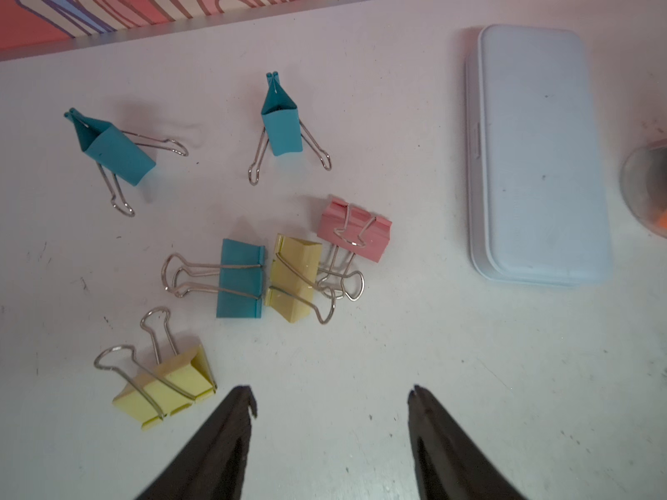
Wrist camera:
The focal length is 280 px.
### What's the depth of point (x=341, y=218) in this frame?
19.9 centimeters, roughly.

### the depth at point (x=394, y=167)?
Approximately 23.6 centimeters.

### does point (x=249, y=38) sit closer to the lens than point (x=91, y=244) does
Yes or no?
No.

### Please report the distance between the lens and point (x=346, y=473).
It's roughly 19.0 centimeters from the lens.

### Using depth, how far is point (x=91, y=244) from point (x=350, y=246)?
20.2 centimeters or so.

